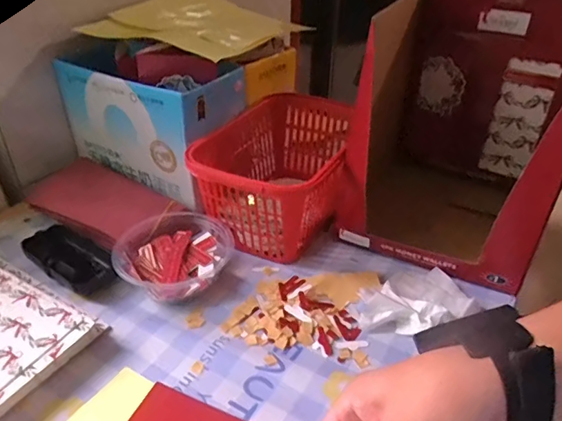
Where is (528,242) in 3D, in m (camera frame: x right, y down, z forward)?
(0.229, 0.030, 0.429)

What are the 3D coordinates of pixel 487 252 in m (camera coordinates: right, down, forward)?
(0.203, 0.042, 0.456)

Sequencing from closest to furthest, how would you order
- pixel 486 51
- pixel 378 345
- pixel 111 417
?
1. pixel 111 417
2. pixel 378 345
3. pixel 486 51

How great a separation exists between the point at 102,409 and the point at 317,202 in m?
0.291

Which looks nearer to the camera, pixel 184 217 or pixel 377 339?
pixel 377 339

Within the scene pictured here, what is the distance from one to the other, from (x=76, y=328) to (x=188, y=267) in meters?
0.116

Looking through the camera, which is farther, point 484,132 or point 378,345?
point 484,132

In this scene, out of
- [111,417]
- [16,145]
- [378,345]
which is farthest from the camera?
[16,145]

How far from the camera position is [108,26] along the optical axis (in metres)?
0.582

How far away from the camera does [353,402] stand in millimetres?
279

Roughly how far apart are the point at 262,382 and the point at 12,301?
0.237 metres

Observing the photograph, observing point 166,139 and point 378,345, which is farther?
point 166,139

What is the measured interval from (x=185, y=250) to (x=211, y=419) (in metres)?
0.181

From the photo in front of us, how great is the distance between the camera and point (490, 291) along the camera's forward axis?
468 millimetres

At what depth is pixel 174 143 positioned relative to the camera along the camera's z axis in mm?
524

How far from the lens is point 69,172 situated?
602mm

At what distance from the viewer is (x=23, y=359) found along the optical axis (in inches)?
14.47

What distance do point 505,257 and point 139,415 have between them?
0.356 m

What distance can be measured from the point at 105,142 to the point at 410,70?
0.405 metres

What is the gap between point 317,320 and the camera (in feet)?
1.412

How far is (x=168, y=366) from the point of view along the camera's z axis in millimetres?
395

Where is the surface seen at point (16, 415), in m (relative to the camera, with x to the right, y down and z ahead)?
(-0.203, 0.157, 0.356)

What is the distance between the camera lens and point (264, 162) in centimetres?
62.7
